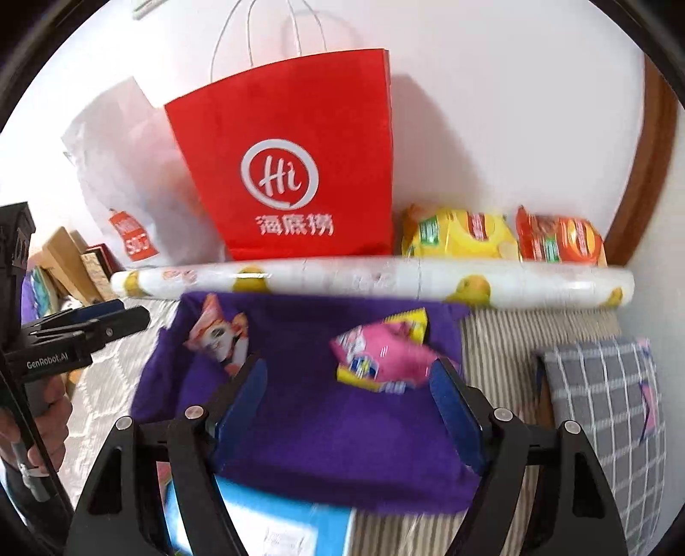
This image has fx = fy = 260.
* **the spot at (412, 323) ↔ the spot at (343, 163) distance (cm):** 17.1
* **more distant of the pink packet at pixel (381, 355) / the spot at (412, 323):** spot at (412, 323)
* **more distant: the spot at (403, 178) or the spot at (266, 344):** spot at (403, 178)
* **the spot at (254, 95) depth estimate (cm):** 17.4
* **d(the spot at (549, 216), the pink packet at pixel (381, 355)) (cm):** 35.1
